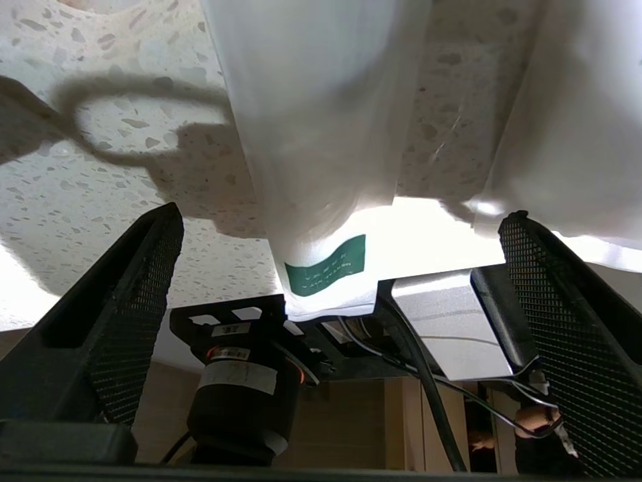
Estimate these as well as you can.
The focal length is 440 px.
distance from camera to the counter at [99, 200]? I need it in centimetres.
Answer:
~13.3 centimetres
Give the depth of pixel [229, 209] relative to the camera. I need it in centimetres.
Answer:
~13.4 centimetres
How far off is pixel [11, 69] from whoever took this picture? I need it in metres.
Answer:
~0.087 metres
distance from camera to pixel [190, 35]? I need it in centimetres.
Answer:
~8.0 centimetres
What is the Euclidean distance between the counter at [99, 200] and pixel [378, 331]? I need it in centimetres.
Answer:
~24.9 centimetres
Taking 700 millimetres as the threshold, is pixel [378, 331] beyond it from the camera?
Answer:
No
